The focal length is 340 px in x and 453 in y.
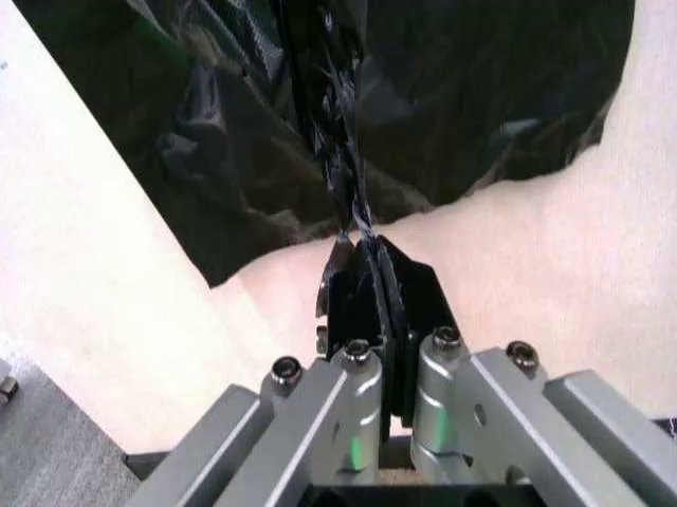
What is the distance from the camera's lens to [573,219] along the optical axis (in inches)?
9.82

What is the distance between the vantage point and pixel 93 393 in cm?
51.3

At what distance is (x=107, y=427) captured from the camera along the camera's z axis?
1.841 feet

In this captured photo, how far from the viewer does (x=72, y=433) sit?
77.6 centimetres

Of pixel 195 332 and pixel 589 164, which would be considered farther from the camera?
pixel 195 332

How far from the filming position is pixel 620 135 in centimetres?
21.7

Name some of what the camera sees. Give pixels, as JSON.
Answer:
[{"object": "garbage bag", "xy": [336, 157]}]

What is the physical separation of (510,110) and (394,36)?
0.277ft

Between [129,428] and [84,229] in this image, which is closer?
[84,229]

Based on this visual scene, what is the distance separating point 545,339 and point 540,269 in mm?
66

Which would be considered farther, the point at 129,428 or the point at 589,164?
the point at 129,428

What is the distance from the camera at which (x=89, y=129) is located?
29.2cm

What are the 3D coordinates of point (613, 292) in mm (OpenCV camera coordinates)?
(226, 23, 273)

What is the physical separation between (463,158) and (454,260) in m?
0.077

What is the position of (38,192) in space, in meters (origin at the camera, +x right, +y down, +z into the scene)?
(-0.294, -0.046, 0.336)

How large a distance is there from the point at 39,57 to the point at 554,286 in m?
0.438

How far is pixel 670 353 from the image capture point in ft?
0.959

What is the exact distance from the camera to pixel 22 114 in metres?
0.295
